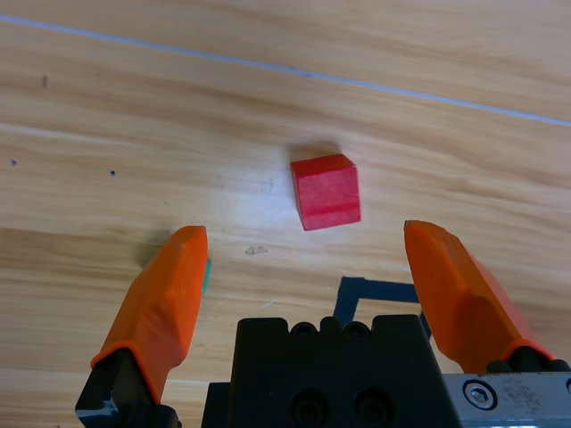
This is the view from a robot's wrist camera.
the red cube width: 4.2 centimetres
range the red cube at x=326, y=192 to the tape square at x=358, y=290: 11.7 centimetres
